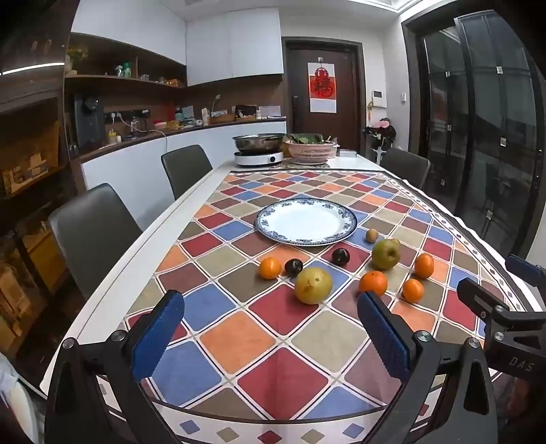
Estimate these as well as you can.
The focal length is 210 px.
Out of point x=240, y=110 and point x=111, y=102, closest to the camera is point x=111, y=102.
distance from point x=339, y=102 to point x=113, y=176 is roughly 2.49 m
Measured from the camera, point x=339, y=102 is 2.14 m away.
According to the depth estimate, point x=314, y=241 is 0.37 m from the camera.
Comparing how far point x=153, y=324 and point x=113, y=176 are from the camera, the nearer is point x=153, y=324.
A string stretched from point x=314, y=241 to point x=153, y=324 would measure 0.33 m.
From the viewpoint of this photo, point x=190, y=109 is 2.05 m away.
